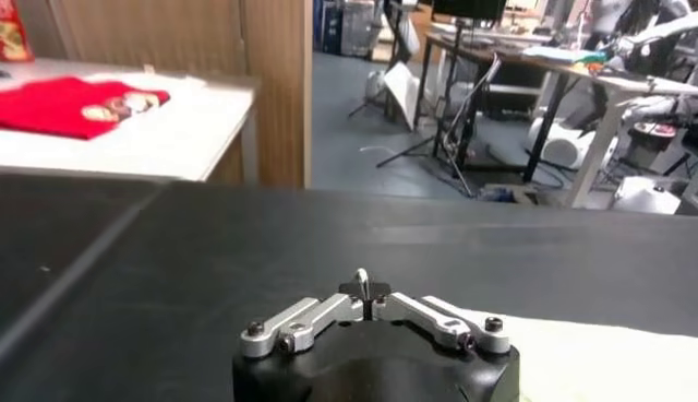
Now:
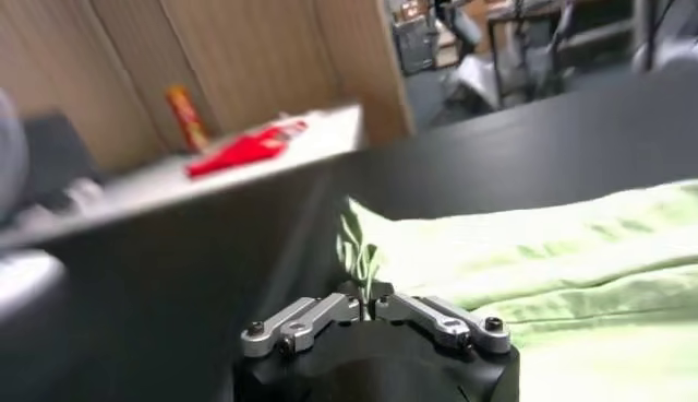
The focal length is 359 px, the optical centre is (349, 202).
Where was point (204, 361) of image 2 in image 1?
out of view
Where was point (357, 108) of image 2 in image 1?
[249, 93]
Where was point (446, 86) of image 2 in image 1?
[372, 84]
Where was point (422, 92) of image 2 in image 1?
[349, 79]
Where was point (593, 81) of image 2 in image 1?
[496, 131]
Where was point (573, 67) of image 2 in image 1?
[484, 111]
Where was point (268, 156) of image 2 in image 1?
[80, 137]
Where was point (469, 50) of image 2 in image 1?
[403, 58]
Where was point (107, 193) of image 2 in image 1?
out of view
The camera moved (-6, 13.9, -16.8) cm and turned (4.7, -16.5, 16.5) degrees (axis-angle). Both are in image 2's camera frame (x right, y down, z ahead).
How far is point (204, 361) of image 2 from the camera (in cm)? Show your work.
Same point in image 1: out of view, so can't triangulate
Depth by eye ≈ 27.8 cm
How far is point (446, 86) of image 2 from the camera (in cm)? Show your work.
Same point in image 1: (372, 84)
Lens distortion: small
With the camera's turn undone = (372, 84) rotated by (-4.7, 16.5, -16.5) degrees = (445, 94)
Disparity in y = 94 - 86 = 8 px, too small to triangulate
Depth by eye ≈ 377.2 cm
